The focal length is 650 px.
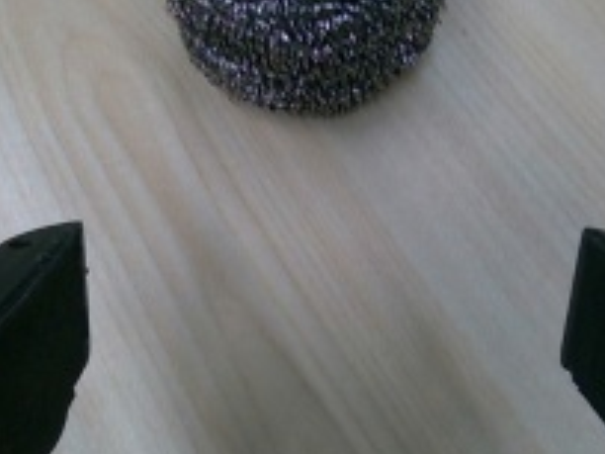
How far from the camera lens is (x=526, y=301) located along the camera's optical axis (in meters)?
0.142

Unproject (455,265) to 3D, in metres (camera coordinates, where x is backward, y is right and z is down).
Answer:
(-0.143, 0.033, 0.008)

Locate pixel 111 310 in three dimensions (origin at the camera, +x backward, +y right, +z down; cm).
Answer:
(-14.0, -4.2, 1.8)

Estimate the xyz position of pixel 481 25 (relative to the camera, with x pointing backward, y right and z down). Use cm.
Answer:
(-15.5, 4.3, -4.8)

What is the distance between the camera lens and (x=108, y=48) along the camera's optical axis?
154 millimetres

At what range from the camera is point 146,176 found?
147 mm

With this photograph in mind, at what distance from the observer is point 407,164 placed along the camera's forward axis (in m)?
0.148

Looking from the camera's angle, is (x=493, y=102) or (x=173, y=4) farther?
(x=493, y=102)

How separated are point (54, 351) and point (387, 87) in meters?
0.100

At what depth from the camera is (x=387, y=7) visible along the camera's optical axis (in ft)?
0.399

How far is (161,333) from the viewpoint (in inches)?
5.49

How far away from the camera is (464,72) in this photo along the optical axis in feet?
0.501

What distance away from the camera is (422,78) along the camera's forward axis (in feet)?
0.501

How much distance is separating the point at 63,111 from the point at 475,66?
0.098 m

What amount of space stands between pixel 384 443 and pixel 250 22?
0.089 metres

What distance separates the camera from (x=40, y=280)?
0.254 ft

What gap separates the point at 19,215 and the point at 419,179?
0.092 meters

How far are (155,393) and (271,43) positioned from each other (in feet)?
0.251

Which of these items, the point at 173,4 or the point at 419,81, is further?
the point at 419,81

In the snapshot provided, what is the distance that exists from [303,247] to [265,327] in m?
0.019
